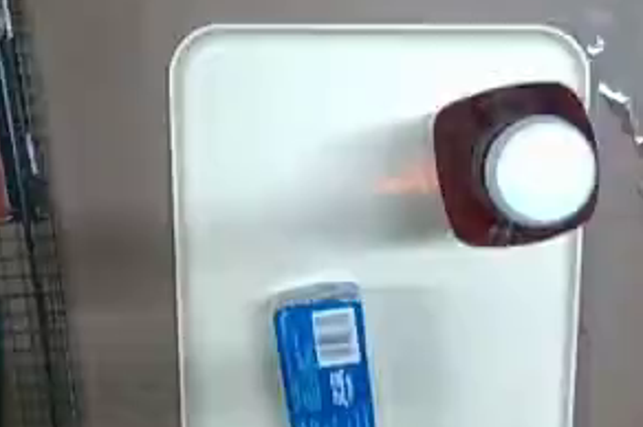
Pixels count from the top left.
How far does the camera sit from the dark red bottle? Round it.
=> about 31 centimeters
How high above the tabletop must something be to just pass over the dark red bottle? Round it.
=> about 25 centimeters
